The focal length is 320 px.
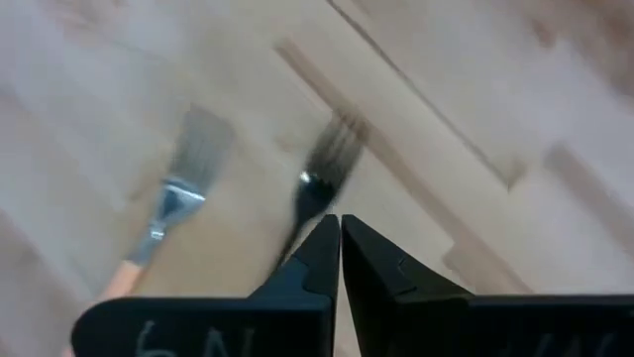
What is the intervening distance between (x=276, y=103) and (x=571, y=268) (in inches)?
7.64

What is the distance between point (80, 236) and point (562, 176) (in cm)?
28.6

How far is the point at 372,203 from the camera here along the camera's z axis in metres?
0.187

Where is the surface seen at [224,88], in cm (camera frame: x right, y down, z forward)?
(-5.5, -5.4, 19.5)

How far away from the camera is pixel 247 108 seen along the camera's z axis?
194mm

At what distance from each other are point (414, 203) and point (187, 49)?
16.6 cm

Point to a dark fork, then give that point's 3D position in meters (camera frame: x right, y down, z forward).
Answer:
[319, 178], at (0.003, 0.001, 0.189)

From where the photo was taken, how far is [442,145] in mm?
188

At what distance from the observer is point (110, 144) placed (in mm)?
194

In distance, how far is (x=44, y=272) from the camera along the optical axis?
0.189 m

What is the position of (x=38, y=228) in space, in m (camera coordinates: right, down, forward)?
(-0.167, 0.031, 0.192)

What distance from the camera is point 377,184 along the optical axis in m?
0.188

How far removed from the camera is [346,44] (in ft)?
0.639

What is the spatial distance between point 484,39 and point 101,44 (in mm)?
236

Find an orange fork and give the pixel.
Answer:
[179,188]

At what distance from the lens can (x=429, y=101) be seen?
0.625ft
